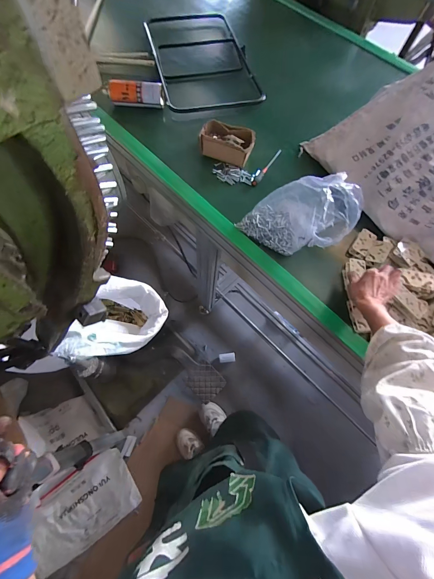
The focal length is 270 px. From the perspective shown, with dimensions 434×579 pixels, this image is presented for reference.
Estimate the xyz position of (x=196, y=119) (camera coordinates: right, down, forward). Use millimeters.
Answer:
(-66, -554, 885)

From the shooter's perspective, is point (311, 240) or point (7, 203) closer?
point (7, 203)

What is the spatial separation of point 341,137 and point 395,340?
67.3 cm

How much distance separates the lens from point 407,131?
0.705 m

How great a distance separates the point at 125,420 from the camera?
120.5 centimetres

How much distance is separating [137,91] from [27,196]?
34.45 inches

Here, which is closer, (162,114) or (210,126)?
(210,126)

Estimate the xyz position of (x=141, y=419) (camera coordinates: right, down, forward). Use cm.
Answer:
(-36.0, 61.6, 129.0)

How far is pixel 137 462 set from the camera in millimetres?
1209

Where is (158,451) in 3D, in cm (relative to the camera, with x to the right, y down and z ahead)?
(-26.5, 73.5, 123.7)

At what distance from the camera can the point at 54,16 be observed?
0.098 meters

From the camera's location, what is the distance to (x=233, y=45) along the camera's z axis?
3.416 feet

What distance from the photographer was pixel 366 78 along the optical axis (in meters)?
1.289

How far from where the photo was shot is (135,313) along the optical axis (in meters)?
0.641

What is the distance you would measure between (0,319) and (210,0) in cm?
155.4

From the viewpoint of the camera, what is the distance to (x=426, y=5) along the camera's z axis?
1.196 metres

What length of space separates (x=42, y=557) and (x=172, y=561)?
4.301 feet

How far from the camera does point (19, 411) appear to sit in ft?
3.934

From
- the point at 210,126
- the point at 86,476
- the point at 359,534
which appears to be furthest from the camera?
the point at 86,476

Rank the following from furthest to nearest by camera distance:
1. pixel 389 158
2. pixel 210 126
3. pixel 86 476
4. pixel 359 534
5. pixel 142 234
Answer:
pixel 142 234 → pixel 86 476 → pixel 210 126 → pixel 389 158 → pixel 359 534

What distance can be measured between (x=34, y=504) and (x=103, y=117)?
53.57 inches

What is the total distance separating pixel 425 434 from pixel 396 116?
33.04 inches

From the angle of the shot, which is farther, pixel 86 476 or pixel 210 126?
pixel 86 476
